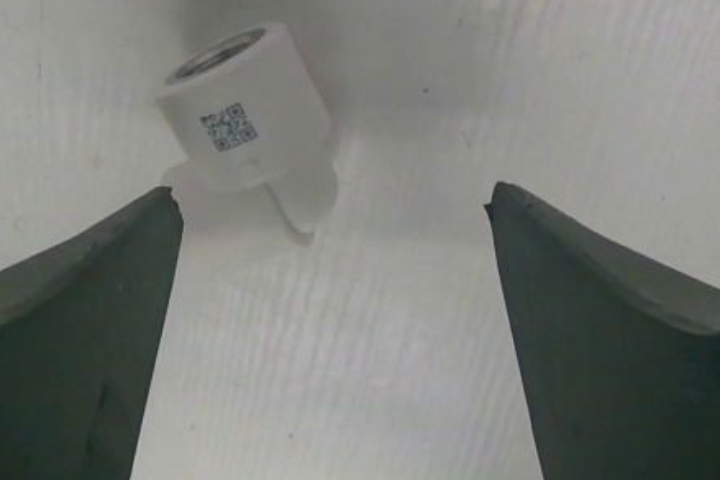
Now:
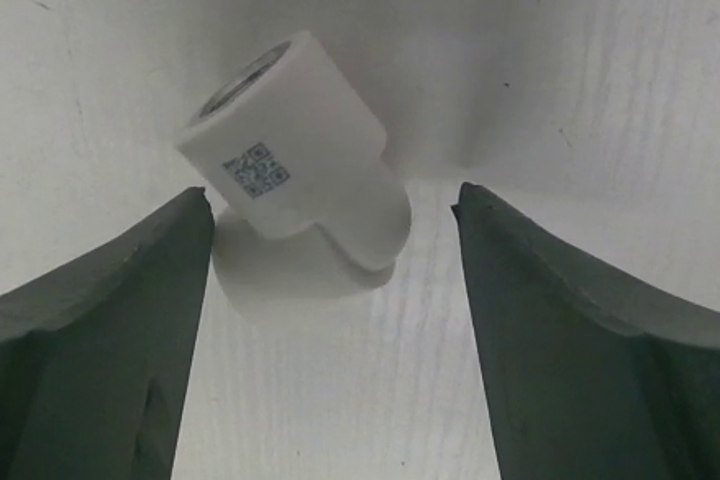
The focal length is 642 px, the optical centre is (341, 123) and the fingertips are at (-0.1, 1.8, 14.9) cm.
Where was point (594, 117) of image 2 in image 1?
[490, 123]
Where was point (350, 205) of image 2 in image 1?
[298, 167]
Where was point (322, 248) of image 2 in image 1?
[266, 204]
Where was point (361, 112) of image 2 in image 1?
[313, 93]
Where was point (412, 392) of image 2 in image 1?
[309, 364]
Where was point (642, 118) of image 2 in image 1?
[524, 129]
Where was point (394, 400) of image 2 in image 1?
[292, 371]
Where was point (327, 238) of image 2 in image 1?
[271, 196]
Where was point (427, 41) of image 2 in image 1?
[363, 48]
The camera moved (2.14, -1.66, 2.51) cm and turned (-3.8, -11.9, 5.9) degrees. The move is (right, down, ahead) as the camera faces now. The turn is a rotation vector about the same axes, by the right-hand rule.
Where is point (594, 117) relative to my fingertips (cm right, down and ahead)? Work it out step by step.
Match in image 1: (490, 123)
Lens distortion: small
Without the rotation = (490, 123) rotated by (3.8, 11.9, -5.9) degrees = (637, 55)
Parallax in y = 55 - 117 = -62 px
Pixels from centre = 55 - 123 = -68 px
Depth = (focal length · move down - pixels from centre · move ahead) / parallax = (642 · (-1.66) - (-68) · 2.51) / (-62) = (-1065.72 - (-170.68)) / (-62) = -895.04 / (-62) = 14.4 cm
Right of the camera = (x - centre x) · depth / focal length = (594 - 341) · 14.4 / 642 = 5.7 cm
Down from the camera = (y - centre y) · depth / focal length = (117 - 123) · 14.4 / 642 = -0.1 cm
Offset = (right, down, depth) - fingertips = (5.7, -0.1, 14.4) - (-0.1, 1.8, 14.9) = (5.8, -1.9, -0.5) cm
Between the fingers? no
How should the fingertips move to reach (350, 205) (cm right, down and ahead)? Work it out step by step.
Match in image 1: (298, 167)
Lens distortion: small
Without the rotation = (298, 167) rotated by (3.8, 11.9, -5.9) degrees = (434, 122)
Parallax in x = 434 - 350 = 84 px
Pixels from centre = 434 - 341 = 93 px
Depth = (focal length · move right - pixels from centre · move ahead) / parallax = (642 · 2.14 - 93 · 2.51) / 84 = (1373.88 - 233.43) / 84 = 1140.45 / 84 = 13.6 cm
Right of the camera = (x - centre x) · depth / focal length = (350 - 341) · 13.6 / 642 = 0.2 cm
Down from the camera = (y - centre y) · depth / focal length = (205 - 123) · 13.6 / 642 = 1.7 cm
Offset = (right, down, depth) - fingertips = (0.2, 1.7, 13.6) - (-0.1, 1.8, 14.9) = (0.3, -0.1, -1.3) cm
Between the fingers? maybe
